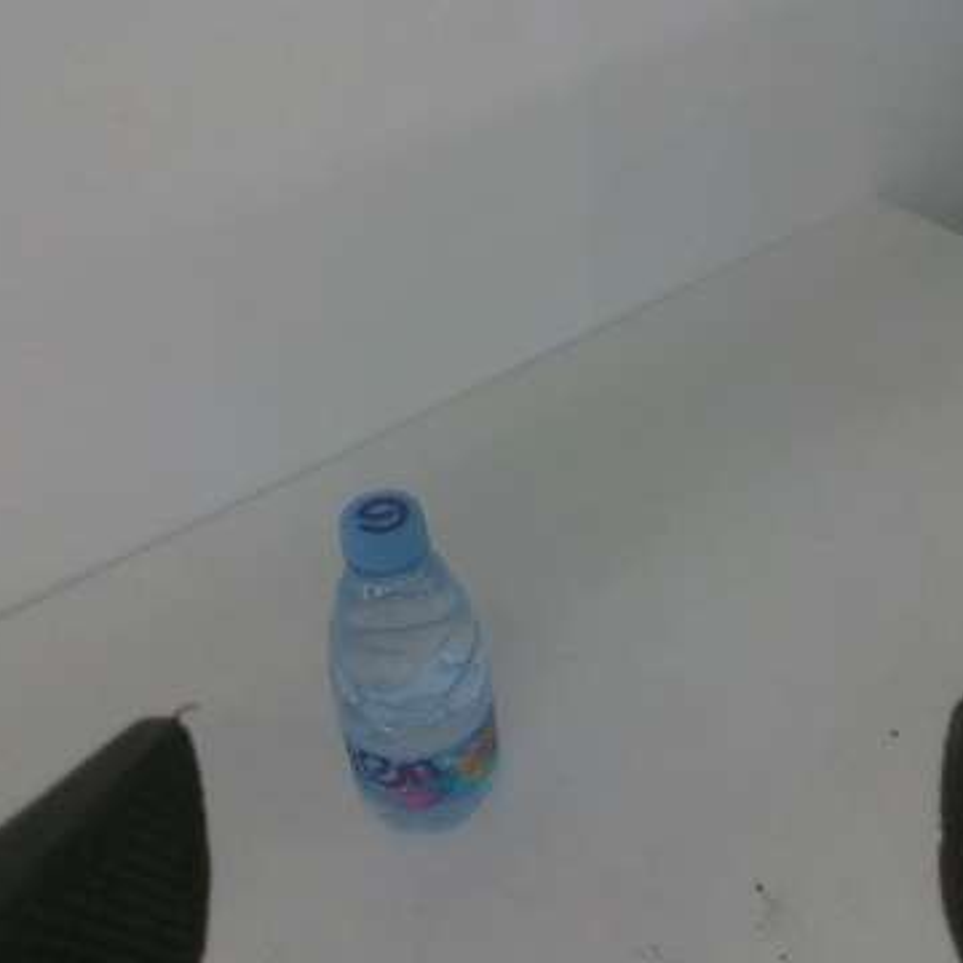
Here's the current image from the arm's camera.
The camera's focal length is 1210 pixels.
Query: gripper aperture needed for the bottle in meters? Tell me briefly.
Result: I'd estimate 0.061 meters.
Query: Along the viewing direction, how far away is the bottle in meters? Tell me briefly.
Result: Roughly 0.456 meters.
